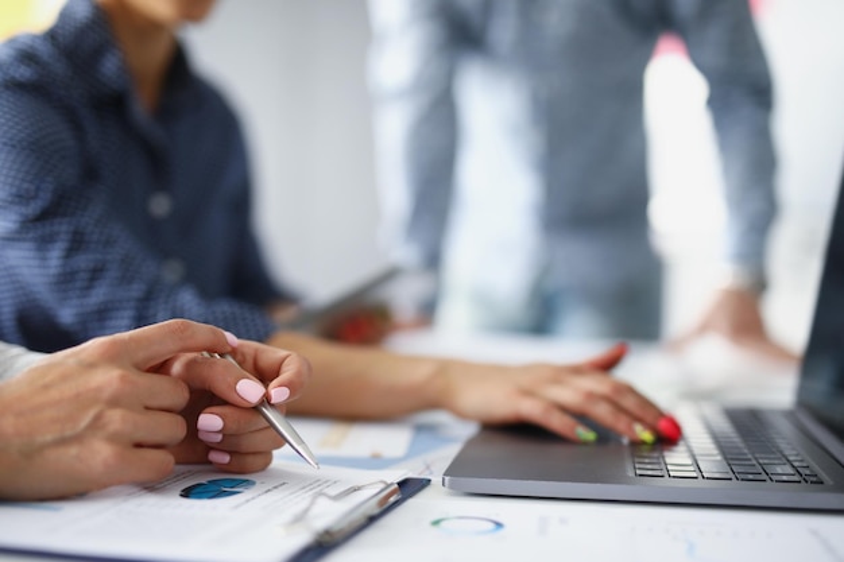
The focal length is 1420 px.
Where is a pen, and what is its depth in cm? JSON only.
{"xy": [278, 422], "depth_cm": 84.1}
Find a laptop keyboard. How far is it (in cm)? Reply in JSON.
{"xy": [726, 453], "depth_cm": 91.1}
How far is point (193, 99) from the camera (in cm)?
131.8
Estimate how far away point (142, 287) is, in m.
1.00
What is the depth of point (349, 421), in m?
1.07
